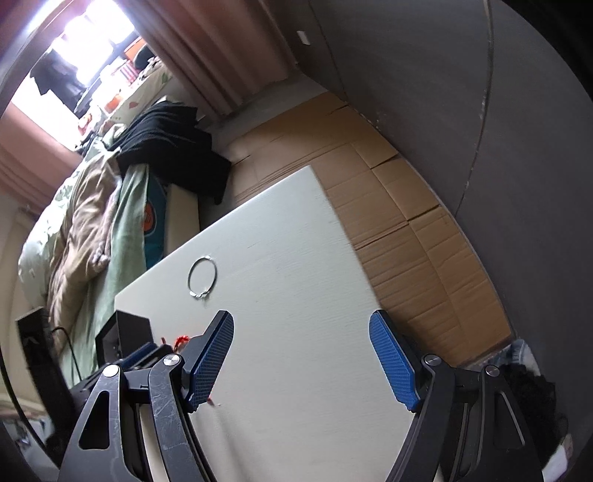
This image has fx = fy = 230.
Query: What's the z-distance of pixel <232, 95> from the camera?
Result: 118.0 centimeters.
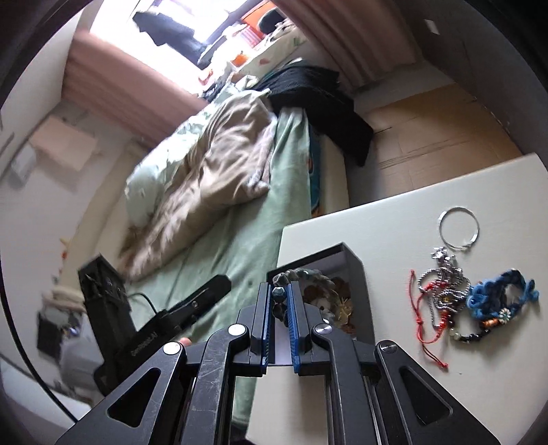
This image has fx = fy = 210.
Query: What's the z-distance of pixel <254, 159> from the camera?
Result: 53.4 centimeters.
